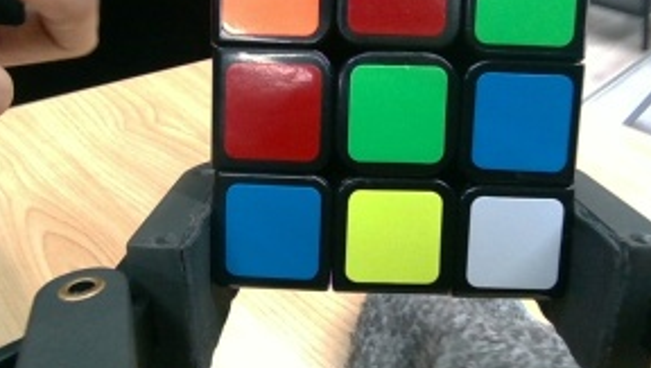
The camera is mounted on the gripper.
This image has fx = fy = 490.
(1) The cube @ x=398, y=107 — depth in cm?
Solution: 7.7
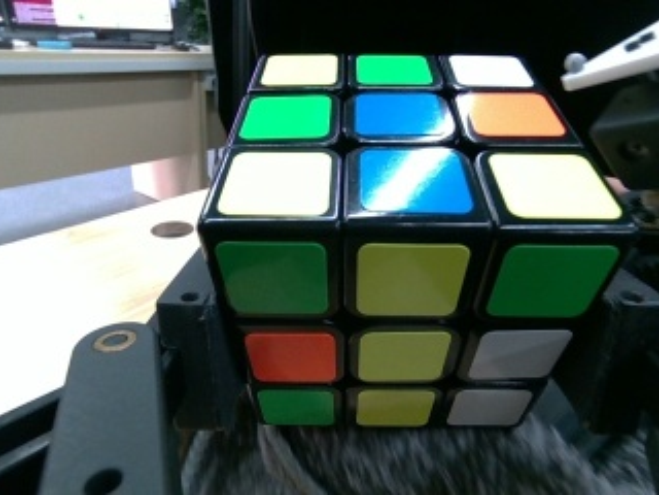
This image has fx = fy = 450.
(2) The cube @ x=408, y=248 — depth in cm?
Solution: 6.7
